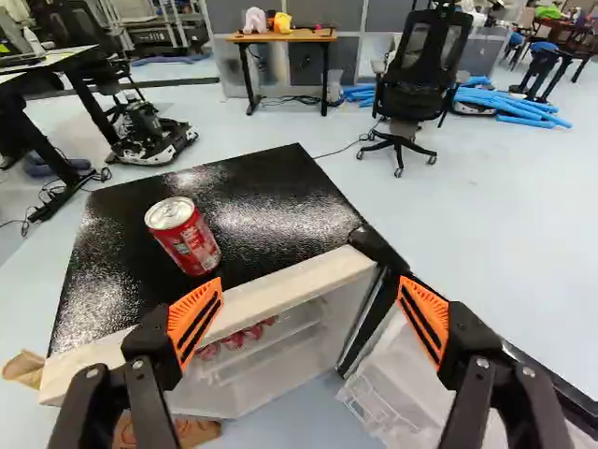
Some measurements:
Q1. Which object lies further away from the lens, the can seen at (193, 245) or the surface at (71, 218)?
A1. the surface at (71, 218)

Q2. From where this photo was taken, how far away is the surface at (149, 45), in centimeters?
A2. 400.0 cm

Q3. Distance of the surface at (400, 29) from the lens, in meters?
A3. 2.443 m

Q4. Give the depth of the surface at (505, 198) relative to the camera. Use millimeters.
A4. 1634 mm

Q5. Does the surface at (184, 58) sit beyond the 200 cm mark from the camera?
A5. yep

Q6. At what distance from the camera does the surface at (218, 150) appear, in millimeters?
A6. 2101 mm

